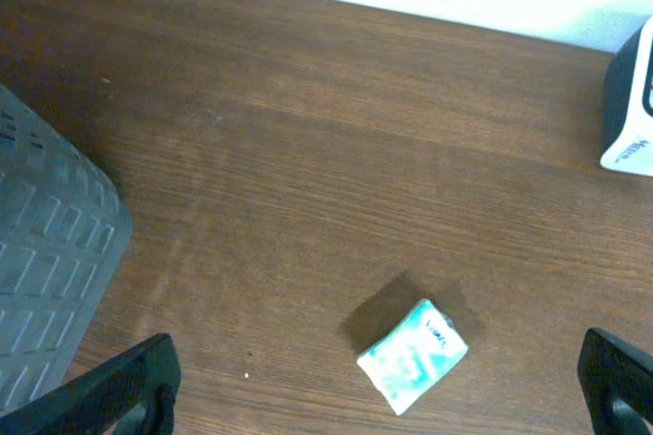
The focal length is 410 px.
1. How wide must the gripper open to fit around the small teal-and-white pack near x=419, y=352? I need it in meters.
0.051 m.
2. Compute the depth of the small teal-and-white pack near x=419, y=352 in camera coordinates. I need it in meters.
0.318 m.
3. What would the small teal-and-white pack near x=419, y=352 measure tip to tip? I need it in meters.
0.077 m.
